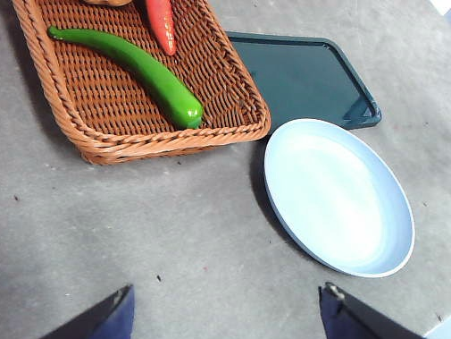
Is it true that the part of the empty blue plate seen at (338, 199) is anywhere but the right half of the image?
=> no
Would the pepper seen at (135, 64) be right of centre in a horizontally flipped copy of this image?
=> yes
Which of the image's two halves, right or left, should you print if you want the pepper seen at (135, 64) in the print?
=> left
